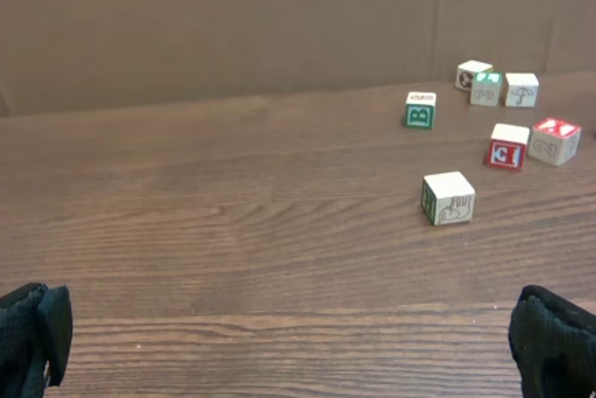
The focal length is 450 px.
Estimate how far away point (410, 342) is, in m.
0.267
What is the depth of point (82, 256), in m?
0.368
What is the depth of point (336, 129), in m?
0.514
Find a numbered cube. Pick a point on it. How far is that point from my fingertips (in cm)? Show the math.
Where the fingertips would meet: pixel (270, 310), depth ≈ 9.5 cm
Numbered cube: pixel (555, 133), depth ≈ 39.6 cm
Forward = object depth − fingertip depth = 39.6 − 9.5 = 30.1 cm
Right of the fingertips ≈ 25.3 cm
Down from the fingertips ≈ -5.2 cm
Straight-line distance = √(forward² + right² + down²) = √(30.1² + 25.3² + (-5.2)²) = 39.7 cm
